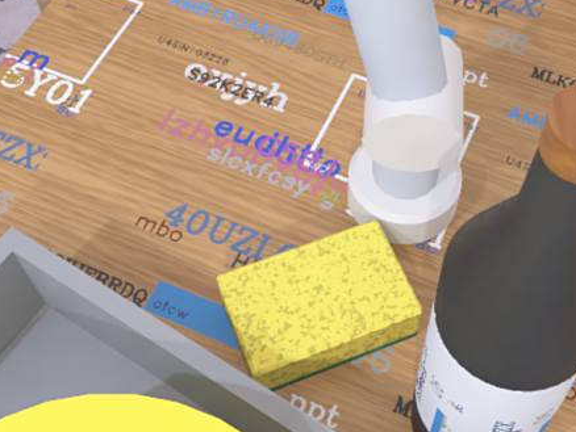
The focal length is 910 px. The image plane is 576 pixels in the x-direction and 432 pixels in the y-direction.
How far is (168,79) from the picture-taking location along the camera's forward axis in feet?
2.272

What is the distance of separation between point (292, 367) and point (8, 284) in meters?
0.175

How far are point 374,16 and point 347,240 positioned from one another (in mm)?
171

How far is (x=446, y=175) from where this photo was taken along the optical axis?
59.7 cm

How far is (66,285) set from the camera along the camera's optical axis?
522mm

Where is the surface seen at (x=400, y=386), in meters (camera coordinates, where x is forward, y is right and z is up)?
(0.561, 0.069, -0.105)

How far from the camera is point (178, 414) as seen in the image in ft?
1.435

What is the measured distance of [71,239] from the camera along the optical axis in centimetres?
62.4

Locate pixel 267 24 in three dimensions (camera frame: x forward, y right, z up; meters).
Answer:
(0.718, -0.016, 0.152)

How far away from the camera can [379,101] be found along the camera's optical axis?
0.511m

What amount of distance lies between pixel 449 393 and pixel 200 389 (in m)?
0.152

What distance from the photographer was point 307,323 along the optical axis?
54.5 cm

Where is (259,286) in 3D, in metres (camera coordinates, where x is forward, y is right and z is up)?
(0.559, -0.017, -0.043)

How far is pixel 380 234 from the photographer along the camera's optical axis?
0.574 meters

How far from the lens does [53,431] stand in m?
0.447
